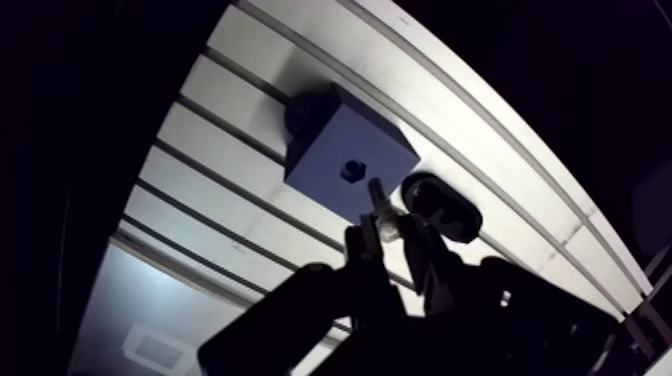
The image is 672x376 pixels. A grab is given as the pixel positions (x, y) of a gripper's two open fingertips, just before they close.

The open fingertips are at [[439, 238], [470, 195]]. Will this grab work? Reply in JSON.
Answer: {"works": true}

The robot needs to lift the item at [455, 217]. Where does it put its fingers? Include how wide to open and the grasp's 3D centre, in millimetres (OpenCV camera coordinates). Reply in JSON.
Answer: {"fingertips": [[433, 233], [463, 190]], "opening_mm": 54, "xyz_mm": [128, 20, 373]}

